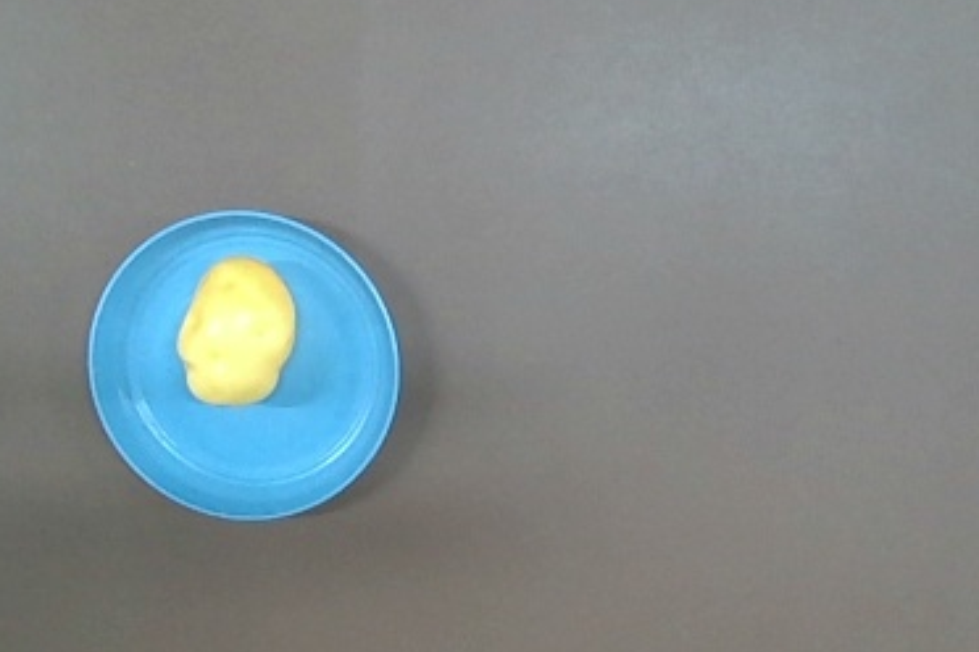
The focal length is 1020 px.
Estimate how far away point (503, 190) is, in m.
0.65
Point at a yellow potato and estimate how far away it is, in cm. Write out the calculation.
Pixel: (240, 324)
Endpoints: (208, 403), (267, 265)
Apparent size = √((267 - 208)² + (403 - 265)²) = 150 px
Actual size ≈ 9.2 cm
Distance = focal length × actual size / apparent size = 1020 × 9.2 / 150 = 62.6 cm
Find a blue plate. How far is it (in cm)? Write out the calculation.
Pixel: (269, 458)
Endpoints: (90, 365), (398, 365)
Apparent size = 398 - 90 = 308 px
Actual size ≈ 19.7 cm
Distance = focal length × actual size / apparent size = 1020 × 19.7 / 308 = 65.2 cm
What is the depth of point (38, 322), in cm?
66.2
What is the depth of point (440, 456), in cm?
67.2
